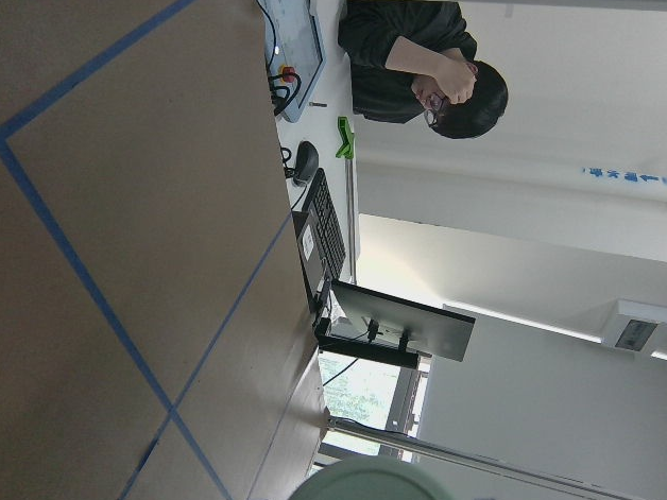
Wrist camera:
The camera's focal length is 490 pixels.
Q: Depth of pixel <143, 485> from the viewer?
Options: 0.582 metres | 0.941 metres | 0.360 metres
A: 0.582 metres
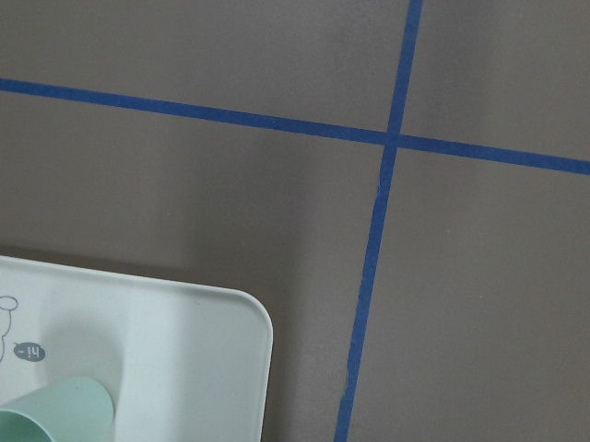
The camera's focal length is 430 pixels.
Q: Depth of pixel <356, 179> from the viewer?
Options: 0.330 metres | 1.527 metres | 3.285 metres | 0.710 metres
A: 0.330 metres
